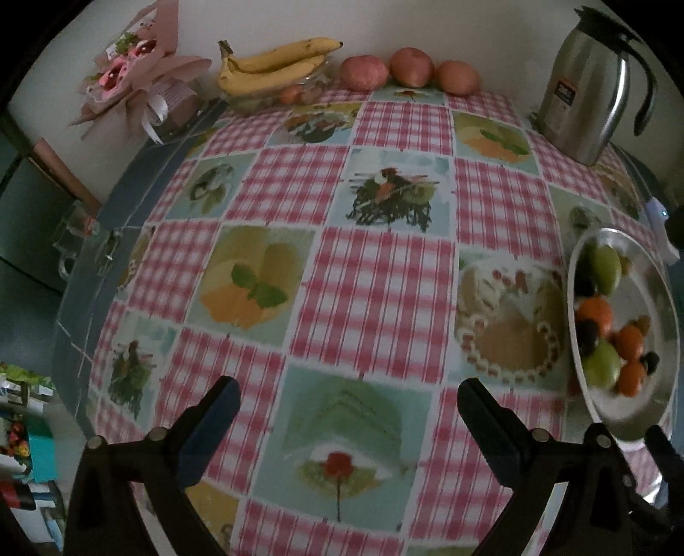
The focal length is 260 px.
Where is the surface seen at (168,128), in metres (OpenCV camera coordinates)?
(-0.387, -0.375, 0.379)

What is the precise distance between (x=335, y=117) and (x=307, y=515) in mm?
450

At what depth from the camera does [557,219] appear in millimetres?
211

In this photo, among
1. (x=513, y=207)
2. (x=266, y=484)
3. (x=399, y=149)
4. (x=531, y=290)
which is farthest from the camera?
(x=399, y=149)

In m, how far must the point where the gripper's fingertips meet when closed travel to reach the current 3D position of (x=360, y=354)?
0.068

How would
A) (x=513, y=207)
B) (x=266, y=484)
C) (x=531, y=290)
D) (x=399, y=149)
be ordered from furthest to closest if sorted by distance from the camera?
(x=399, y=149)
(x=513, y=207)
(x=531, y=290)
(x=266, y=484)

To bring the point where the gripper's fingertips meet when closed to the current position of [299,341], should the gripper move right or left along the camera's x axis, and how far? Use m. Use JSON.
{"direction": "left", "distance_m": 0.037}

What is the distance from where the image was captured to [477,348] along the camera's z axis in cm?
18.6

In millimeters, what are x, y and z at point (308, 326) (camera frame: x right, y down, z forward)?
(-31, 20, 211)

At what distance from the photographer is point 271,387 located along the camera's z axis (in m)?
0.197

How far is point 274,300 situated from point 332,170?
0.521 feet

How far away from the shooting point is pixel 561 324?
0.586 feet

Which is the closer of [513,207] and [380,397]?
[380,397]

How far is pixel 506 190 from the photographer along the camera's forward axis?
9.09 inches

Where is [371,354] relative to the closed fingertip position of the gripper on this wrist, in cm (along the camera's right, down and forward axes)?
(1.9, 0.6, 6.6)

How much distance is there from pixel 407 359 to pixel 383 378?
0.92 inches

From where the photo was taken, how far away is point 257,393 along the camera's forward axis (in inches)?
7.71

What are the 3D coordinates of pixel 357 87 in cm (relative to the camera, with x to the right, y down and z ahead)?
(1.7, -34.5, 32.2)

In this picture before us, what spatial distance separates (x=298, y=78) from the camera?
28.8cm

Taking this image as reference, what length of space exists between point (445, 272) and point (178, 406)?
0.894ft

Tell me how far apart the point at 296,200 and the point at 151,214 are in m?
0.250

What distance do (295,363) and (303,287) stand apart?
0.066 m

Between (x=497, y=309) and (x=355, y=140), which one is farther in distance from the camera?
(x=355, y=140)

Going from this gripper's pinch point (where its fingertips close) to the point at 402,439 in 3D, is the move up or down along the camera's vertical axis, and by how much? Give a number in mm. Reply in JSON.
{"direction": "down", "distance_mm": 66}

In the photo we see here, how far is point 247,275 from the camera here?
237 mm

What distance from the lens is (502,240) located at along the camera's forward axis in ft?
0.697

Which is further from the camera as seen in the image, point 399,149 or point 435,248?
point 399,149
